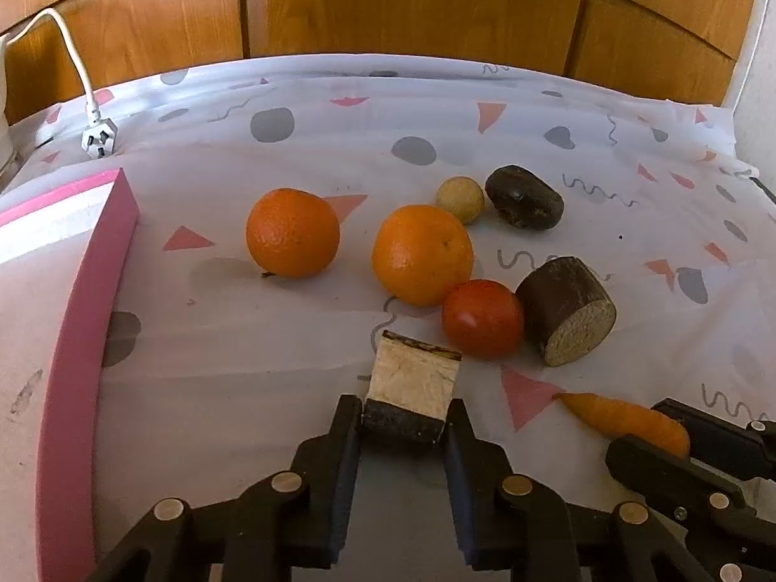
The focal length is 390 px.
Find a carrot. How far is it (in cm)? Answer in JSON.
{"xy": [615, 418], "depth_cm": 11.8}
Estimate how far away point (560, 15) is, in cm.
34.1
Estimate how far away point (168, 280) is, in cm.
14.9
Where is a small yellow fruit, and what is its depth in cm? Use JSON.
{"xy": [460, 196], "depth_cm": 19.2}
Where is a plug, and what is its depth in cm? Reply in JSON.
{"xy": [97, 139], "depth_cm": 22.5}
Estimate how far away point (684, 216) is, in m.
0.249
